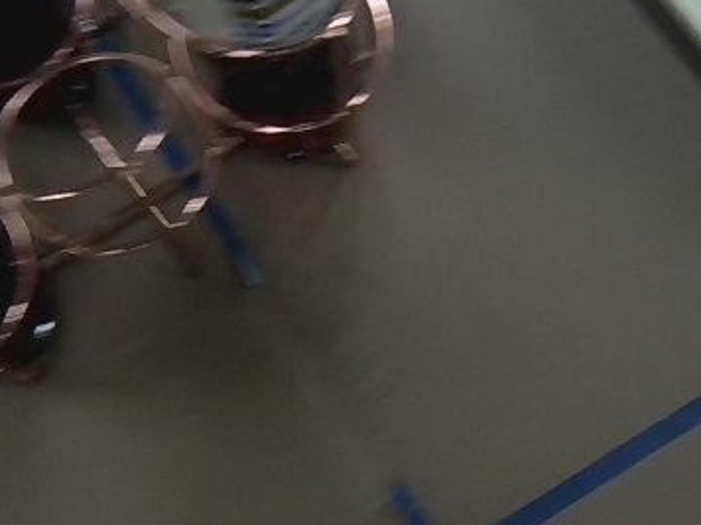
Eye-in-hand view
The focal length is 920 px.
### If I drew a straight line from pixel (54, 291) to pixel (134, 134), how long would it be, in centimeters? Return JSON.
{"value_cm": 8}

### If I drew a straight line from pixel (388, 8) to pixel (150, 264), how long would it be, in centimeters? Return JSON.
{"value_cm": 16}

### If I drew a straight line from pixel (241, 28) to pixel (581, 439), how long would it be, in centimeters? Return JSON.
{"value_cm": 22}

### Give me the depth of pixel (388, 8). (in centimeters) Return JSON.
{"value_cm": 42}

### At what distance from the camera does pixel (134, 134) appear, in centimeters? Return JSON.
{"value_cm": 42}

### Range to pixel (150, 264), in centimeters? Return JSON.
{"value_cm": 42}

